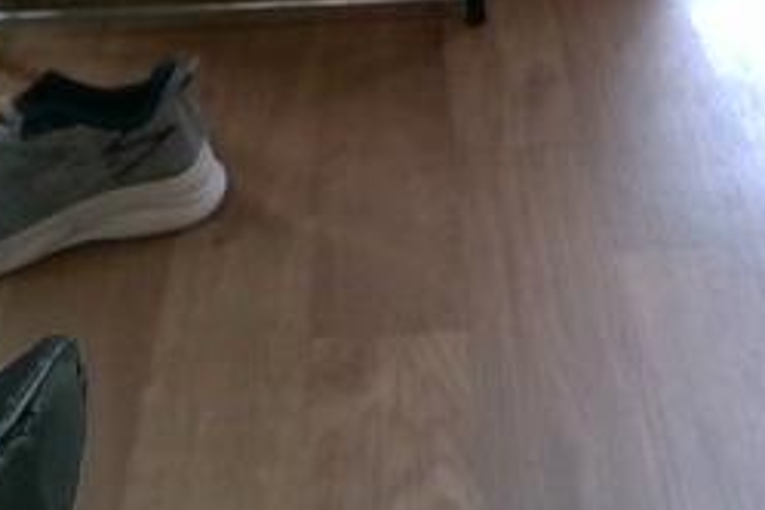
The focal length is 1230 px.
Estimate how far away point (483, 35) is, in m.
1.158
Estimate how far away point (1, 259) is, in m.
0.852
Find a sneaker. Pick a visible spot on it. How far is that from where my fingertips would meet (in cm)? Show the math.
Where the fingertips would meet: pixel (591, 381), depth ≈ 10.0 cm
Sneaker: pixel (75, 161), depth ≈ 85.9 cm
Ahead = object depth - fingertip depth = 85.9 - 10.0 = 75.9 cm
Right of the fingertips ≈ -30.3 cm
Down from the fingertips ≈ 1.6 cm
Total distance = √(ahead² + right² + down²) = √(75.9² + (-30.3)² + 1.6²) = 81.7 cm
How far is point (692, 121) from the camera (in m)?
1.030
